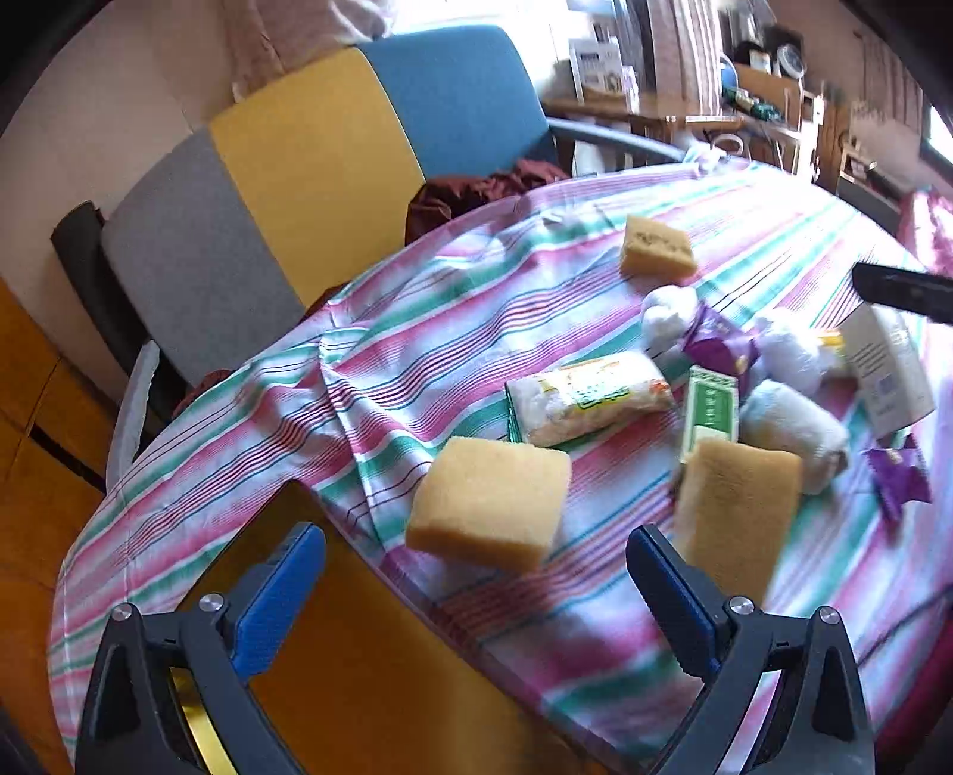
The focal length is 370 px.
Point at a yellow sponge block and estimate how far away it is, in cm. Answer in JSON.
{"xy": [488, 504], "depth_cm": 15.9}
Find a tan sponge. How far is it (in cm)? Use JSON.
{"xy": [739, 493], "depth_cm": 11.3}
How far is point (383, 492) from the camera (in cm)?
22.1
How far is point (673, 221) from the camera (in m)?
0.338
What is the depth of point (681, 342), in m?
0.213
